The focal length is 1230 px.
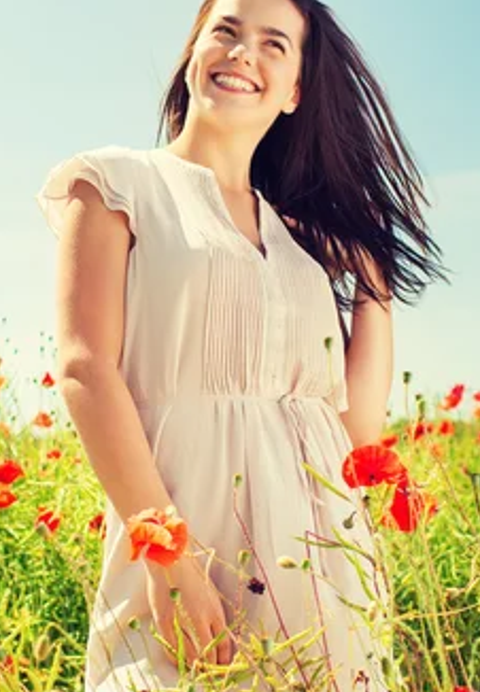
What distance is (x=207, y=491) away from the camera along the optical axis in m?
2.38

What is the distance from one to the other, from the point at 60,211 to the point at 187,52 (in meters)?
0.78

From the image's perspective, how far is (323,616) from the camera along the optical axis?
2.25 meters

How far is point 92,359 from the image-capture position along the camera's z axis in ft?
7.58

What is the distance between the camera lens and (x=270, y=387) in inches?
100

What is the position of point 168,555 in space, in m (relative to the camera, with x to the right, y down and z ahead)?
(-0.10, 0.28, 1.67)

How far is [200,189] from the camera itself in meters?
2.66

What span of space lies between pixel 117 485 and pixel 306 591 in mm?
407

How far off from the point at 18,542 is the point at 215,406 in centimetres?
154

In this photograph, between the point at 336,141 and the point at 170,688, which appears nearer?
the point at 170,688

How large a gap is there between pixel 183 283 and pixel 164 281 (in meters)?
0.04

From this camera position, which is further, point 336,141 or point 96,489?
point 96,489

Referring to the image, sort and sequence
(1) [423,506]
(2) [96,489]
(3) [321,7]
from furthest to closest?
1. (2) [96,489]
2. (3) [321,7]
3. (1) [423,506]

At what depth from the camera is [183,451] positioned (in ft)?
7.82

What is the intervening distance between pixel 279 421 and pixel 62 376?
466 millimetres

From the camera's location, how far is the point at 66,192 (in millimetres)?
2652

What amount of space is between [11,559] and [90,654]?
1.45 metres

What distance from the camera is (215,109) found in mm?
2726

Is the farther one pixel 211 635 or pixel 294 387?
pixel 294 387

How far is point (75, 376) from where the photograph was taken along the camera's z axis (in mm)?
2310

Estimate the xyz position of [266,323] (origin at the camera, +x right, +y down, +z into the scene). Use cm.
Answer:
(5, -5, 253)

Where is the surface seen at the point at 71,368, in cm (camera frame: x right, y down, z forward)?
(-32, 4, 232)

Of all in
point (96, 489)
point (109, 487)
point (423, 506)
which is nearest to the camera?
point (423, 506)
